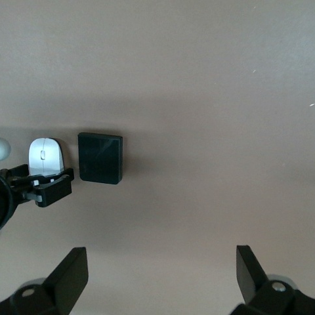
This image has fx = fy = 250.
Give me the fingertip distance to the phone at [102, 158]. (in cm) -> 28.5
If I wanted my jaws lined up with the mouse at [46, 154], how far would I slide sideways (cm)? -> left: 20.5
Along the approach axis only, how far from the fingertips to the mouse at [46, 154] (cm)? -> 26.1
